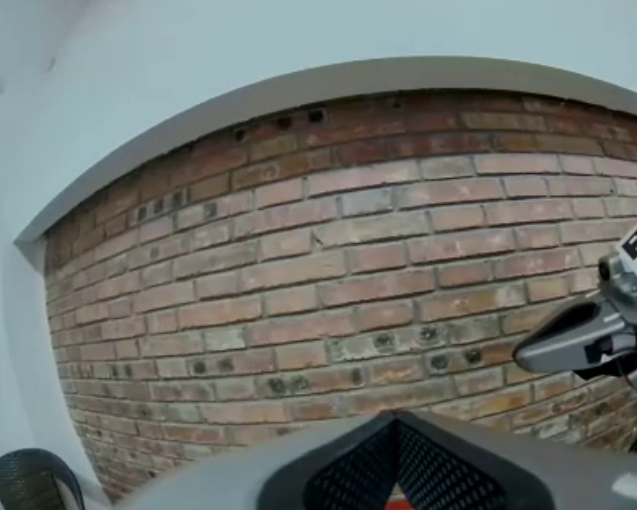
Prompt: Is distance camera to the point at (276, 264) smaller than 110 centimetres? Reply YES or NO.
Response: YES

Prompt: Ranking the point at (308, 109) and the point at (339, 411) by distance from the camera, which comes out farther?
Response: point at (308, 109)

Prompt: What's the distance from my viewpoint to the point at (517, 105) in cm? A rough figure will do.
Response: 45

